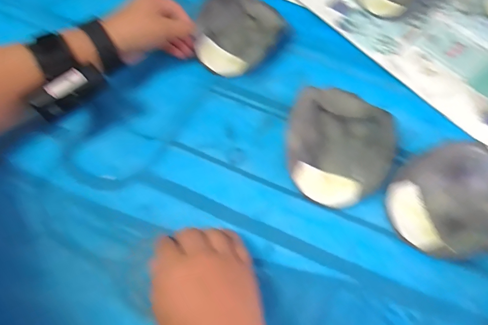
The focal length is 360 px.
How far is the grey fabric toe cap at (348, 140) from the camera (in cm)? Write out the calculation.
Opposite edges: (339, 88), (339, 209)
Actual size ≈ 13.3 cm
Size in pixels = 209 − 88 = 121 px
Depth = focal length × actual size ÷ size in pixels = 360 × 13.3 ÷ 121 = 39.6 cm
